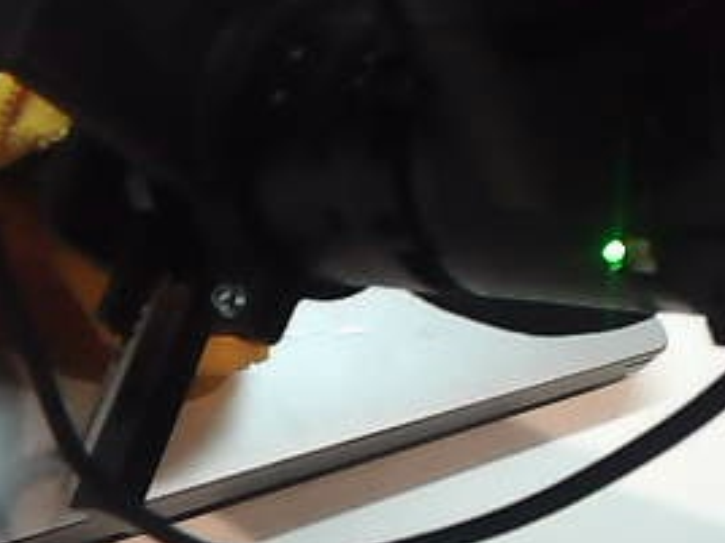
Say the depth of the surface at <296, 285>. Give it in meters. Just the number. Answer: 0.260
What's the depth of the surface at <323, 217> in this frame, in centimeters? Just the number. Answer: 23.6
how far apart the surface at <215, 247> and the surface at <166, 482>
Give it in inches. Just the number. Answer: 4.1
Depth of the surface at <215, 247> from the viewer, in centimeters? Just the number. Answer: 25.2
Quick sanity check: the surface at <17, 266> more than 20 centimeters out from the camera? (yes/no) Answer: yes
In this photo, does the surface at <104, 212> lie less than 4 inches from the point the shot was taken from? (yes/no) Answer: no
